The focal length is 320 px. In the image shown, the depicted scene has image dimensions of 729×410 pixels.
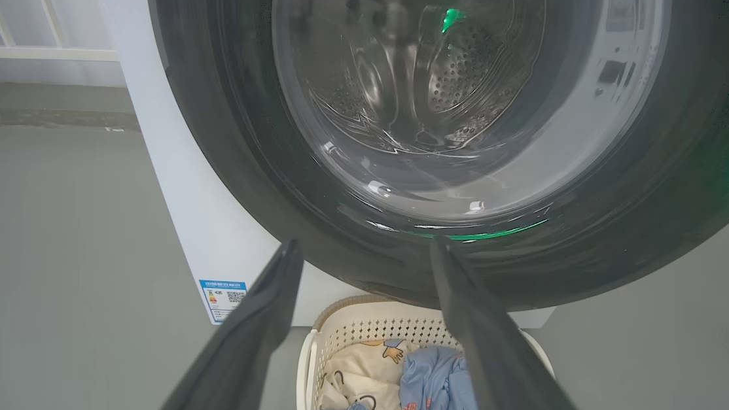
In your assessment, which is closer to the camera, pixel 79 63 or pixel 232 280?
pixel 232 280

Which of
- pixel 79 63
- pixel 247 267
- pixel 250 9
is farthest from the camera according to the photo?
pixel 79 63

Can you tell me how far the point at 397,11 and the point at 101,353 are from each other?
0.66 metres

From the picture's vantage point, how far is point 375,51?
33.3cm

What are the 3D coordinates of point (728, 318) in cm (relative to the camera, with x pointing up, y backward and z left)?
(-23.3, -60.8, -73.7)

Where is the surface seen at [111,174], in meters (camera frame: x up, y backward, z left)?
(0.087, -0.916, 0.713)

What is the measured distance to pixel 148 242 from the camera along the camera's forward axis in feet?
2.37

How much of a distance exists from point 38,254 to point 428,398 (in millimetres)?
818

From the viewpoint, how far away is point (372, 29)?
0.32 meters

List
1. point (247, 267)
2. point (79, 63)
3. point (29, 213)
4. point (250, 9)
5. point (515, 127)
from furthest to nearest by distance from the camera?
1. point (79, 63)
2. point (29, 213)
3. point (247, 267)
4. point (515, 127)
5. point (250, 9)

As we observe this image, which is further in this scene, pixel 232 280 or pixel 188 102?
pixel 232 280

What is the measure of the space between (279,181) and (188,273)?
1.446 ft

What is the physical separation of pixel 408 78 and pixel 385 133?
0.07 m

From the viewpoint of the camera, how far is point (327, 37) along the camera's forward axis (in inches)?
12.29

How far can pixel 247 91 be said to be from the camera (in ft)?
0.95

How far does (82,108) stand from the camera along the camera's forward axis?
1.03m

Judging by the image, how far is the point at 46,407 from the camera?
46.1 cm

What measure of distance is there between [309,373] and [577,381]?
431 millimetres

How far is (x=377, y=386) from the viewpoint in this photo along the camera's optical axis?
1.417 feet

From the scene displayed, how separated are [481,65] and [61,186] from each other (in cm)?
107.5

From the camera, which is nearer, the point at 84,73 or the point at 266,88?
the point at 266,88

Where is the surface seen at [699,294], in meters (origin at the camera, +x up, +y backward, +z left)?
(-0.195, -0.656, -0.720)

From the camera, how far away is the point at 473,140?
1.265 ft
